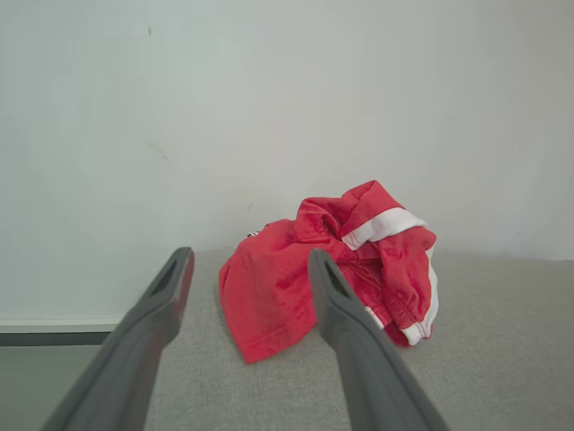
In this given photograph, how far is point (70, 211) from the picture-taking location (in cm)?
44.3

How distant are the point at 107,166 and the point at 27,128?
0.115 m

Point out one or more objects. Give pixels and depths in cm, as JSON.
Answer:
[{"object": "grey seat", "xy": [501, 358], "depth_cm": 29.5}, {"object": "red clothing", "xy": [363, 279], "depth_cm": 26.6}]

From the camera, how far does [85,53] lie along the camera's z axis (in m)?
0.368

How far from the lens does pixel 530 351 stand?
313 mm

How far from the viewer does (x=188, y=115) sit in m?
0.437

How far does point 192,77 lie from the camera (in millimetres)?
419

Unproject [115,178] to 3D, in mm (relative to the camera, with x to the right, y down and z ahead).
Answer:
(-274, -60, 443)

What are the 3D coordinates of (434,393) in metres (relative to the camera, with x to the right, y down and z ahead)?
(0.124, 0.149, 0.244)

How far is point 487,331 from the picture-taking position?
33.4 cm

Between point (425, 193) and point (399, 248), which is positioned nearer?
point (399, 248)

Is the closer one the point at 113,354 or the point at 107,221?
the point at 113,354

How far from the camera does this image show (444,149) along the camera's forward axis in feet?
1.932

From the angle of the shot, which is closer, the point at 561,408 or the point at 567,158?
the point at 561,408

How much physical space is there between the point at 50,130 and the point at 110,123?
3.37 inches

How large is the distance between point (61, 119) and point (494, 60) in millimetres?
696

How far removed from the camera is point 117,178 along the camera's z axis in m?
0.444

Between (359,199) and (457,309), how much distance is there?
211 mm
